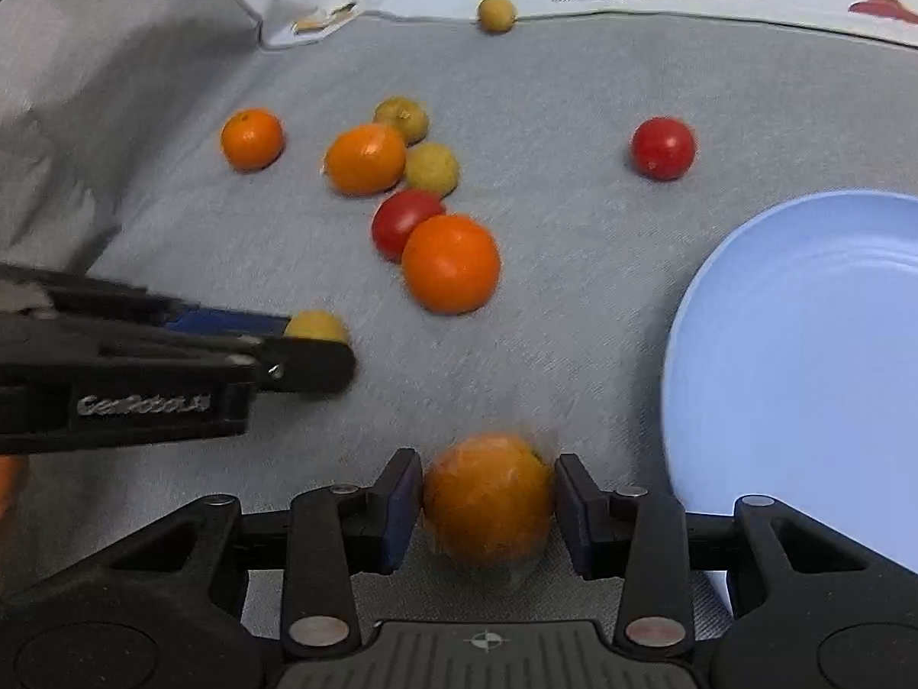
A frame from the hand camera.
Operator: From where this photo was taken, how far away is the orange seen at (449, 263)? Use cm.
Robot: 21.6
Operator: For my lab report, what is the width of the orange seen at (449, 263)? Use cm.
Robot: 3.8
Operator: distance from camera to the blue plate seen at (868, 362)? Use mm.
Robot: 185
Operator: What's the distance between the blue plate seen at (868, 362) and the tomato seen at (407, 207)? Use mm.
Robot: 203
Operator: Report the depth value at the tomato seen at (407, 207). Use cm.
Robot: 24.4
